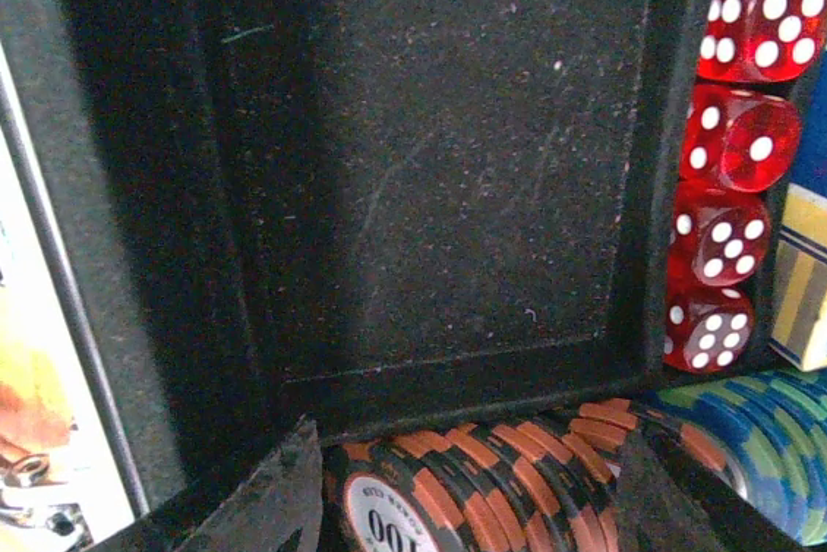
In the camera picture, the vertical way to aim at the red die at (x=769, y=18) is up.
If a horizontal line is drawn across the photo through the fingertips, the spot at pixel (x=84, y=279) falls above it.
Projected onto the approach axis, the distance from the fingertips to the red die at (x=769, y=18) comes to 1.2 in.
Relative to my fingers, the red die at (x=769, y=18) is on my right.
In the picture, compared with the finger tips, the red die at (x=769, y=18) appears higher.
